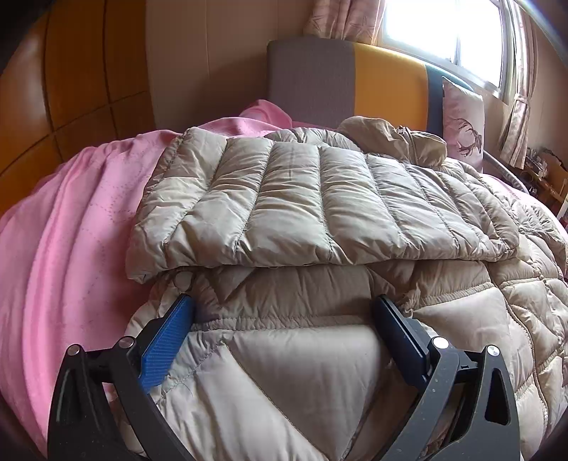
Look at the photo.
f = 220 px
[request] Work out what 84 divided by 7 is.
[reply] 84 divided by 7 is 12.
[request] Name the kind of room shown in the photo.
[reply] A bedroom
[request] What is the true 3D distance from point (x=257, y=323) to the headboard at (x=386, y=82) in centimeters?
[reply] About 108.3cm
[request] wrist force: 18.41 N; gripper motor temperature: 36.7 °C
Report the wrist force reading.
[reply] The wrist force reading is 18.41 N.
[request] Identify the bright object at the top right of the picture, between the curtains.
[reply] It is a window with daylight coming through.
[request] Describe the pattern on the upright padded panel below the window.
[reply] Wide vertical colour stripes
